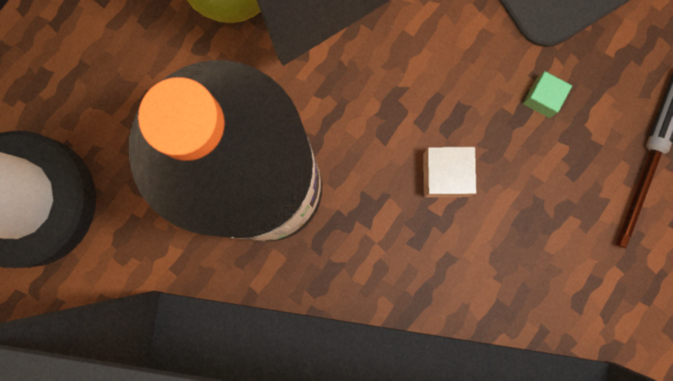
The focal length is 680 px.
Q: the depth at the bottle near <224, 154>? I need it in inches. Leave out the unit.
A: 11.3
Q: Give the depth of the block near <449, 172> relative to the camera. I need it in inches. Leave out the unit.
A: 21.0
Q: Which is the more distant of the spot at pixel <27, 276> and the spot at pixel <47, 344>?
A: spot at pixel <27, 276>
Q: Looking at this photo, what's the depth of the cube near <548, 94>? I need it in inches. Leave out the unit.
A: 21.6
Q: How far off is the spot at pixel <463, 167> from the cube near <548, 94>? I need it in inches. Leave out the unit.
A: 3.7
Q: Is it the case that the spot at pixel <463, 167> lies farther from the camera than the spot at pixel <153, 160>?
A: yes
